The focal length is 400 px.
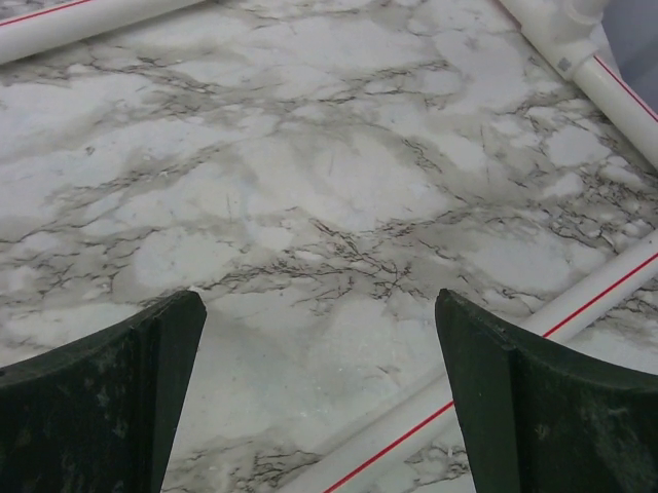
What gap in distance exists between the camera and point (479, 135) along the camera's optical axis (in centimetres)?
33.2

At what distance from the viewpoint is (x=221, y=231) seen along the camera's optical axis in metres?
0.28

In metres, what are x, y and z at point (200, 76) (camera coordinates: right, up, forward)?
(-0.106, 0.140, 0.324)

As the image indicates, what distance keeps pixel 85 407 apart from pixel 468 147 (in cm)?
31.5

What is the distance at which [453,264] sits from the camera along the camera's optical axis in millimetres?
289

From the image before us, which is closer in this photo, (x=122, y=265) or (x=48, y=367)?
(x=48, y=367)

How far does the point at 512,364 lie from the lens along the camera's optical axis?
0.279 ft

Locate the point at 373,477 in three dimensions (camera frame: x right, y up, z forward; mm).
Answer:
(23, -128, 224)

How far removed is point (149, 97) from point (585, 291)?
34.9cm

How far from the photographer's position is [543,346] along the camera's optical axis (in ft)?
0.30

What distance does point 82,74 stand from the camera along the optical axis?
313 millimetres

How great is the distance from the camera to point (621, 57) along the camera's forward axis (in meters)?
0.41

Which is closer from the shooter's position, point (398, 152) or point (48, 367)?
point (48, 367)

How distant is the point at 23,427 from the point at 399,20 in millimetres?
405

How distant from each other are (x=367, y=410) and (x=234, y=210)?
6.34 inches

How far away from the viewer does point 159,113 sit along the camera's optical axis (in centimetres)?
30.8

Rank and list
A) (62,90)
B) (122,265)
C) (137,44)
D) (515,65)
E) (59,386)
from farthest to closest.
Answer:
(515,65) > (137,44) > (62,90) > (122,265) > (59,386)

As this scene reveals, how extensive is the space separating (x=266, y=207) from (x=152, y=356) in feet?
0.62

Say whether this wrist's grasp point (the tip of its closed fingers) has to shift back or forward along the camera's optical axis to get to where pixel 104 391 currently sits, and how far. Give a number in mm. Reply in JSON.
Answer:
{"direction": "back", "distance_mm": 61}

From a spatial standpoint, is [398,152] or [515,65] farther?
[515,65]

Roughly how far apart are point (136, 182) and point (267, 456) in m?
0.20

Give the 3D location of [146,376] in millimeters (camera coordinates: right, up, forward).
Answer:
(-50, -34, 107)

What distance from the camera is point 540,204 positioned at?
0.32 metres

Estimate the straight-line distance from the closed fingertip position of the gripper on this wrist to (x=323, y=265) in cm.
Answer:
13.0

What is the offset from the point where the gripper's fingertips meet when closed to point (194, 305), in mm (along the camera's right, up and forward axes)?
(-44, -1, -2)

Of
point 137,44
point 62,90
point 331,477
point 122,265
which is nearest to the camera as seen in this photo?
point 331,477

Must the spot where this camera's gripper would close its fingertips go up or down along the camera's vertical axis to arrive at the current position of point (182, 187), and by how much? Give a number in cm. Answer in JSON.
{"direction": "up", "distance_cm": 6.4}
